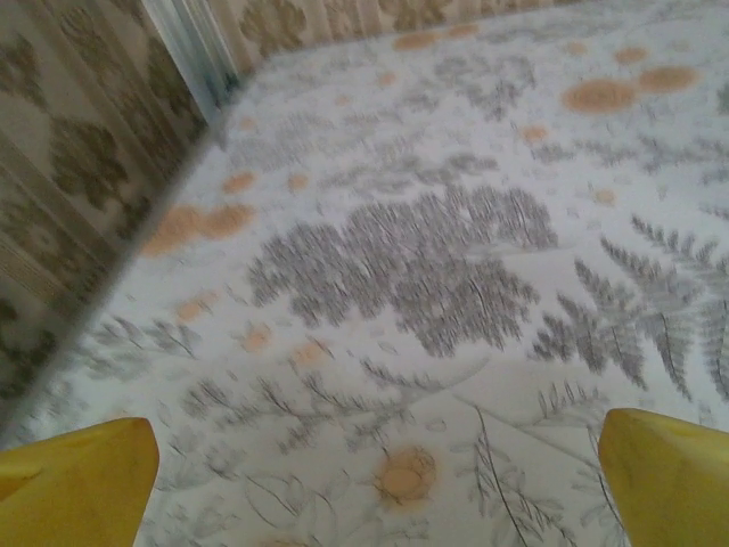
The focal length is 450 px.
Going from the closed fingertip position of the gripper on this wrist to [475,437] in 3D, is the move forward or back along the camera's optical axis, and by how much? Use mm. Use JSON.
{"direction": "forward", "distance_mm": 62}

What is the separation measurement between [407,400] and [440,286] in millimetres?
57

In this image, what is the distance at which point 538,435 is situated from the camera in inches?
5.93

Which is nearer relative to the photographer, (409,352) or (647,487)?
(647,487)

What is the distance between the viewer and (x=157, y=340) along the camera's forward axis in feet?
0.72

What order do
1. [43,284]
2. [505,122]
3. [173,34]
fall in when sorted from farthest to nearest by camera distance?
1. [173,34]
2. [43,284]
3. [505,122]

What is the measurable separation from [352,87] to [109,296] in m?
0.24

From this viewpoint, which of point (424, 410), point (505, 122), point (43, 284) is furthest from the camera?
point (43, 284)

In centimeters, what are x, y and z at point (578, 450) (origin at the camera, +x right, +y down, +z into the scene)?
(6.9, 5.8, 14.5)

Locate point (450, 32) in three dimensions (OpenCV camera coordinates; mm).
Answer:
(72, -211, 385)

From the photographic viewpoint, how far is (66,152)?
1.047ft

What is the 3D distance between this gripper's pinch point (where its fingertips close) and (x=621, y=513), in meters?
0.05

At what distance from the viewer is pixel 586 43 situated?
1.047ft

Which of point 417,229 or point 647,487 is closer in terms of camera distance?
point 647,487

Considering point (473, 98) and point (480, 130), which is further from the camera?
point (473, 98)

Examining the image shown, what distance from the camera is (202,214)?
0.28 m

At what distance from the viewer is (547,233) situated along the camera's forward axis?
0.21 metres

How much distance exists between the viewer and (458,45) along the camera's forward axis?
36.3cm

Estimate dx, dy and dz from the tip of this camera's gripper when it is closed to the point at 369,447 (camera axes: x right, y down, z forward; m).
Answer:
(-0.001, 0.029, 0.068)

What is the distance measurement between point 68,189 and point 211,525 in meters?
0.28

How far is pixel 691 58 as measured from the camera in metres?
0.28

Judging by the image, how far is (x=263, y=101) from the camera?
37.7 centimetres

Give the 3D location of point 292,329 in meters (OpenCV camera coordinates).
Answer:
(-0.035, 0.026, 0.206)

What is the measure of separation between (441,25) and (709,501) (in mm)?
423

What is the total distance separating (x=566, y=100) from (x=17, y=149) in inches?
13.98

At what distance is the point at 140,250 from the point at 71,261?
0.09 m

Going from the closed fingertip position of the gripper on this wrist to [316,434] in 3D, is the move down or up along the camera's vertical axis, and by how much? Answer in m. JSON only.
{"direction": "down", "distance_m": 0.027}
